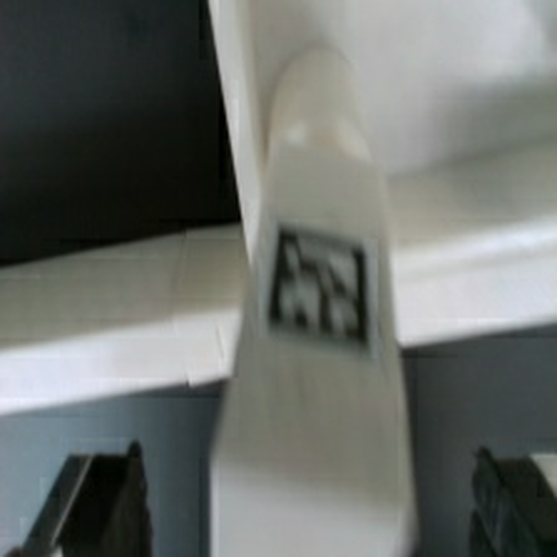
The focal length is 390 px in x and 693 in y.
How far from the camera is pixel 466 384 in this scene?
197mm

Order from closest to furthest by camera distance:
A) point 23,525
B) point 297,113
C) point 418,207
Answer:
1. point 297,113
2. point 418,207
3. point 23,525

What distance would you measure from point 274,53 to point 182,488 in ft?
0.555

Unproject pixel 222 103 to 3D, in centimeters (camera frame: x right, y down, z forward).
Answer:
(-2.0, -3.2, 13.2)

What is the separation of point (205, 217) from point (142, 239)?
0.026 m

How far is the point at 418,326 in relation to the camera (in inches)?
5.43

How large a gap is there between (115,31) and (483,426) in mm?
204

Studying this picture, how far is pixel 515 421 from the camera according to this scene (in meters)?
0.211

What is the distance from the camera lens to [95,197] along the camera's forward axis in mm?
148

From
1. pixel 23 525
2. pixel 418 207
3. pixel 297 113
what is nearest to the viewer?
pixel 297 113

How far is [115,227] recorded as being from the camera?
154 millimetres

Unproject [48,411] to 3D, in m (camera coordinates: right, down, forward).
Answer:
(-0.122, 0.040, 0.206)

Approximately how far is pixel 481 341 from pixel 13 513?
0.907 ft

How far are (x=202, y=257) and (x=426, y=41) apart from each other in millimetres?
90

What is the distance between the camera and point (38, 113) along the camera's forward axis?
133mm

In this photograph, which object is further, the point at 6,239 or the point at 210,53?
the point at 6,239

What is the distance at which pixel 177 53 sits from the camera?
124 mm

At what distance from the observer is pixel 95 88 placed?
0.130 meters

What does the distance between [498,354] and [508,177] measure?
0.220 feet

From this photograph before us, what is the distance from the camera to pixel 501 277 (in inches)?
5.17

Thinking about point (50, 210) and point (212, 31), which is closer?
point (212, 31)

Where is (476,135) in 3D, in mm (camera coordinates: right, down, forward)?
(66, -27, 134)

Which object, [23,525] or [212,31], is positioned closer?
[212,31]
